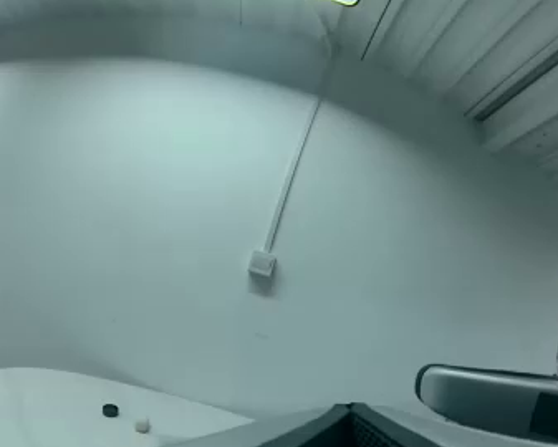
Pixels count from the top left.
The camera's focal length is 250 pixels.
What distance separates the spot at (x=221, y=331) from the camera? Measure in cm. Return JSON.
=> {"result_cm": 92.6}
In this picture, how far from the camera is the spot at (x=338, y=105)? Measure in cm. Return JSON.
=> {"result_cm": 125.5}
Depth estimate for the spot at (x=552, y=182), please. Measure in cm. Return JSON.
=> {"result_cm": 129.0}
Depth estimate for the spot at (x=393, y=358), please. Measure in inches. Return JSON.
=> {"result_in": 35.2}
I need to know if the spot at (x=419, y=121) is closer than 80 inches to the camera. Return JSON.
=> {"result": true}
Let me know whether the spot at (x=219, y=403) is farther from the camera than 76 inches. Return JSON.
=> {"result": false}
